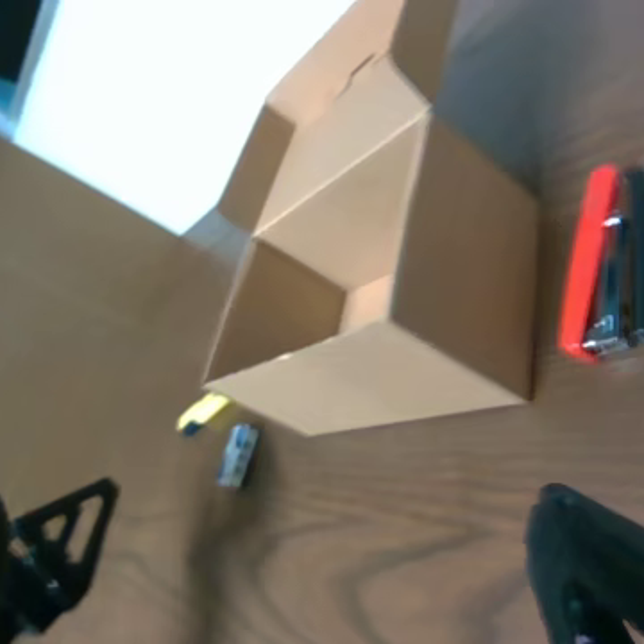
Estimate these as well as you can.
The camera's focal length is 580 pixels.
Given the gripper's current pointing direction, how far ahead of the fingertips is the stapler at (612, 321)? about 0.167 meters
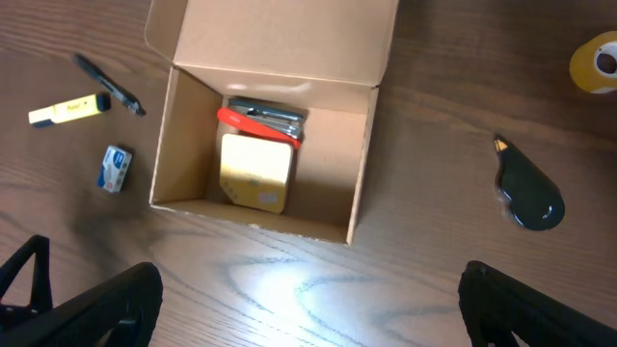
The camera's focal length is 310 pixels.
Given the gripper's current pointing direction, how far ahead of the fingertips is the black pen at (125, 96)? about 0.340 meters
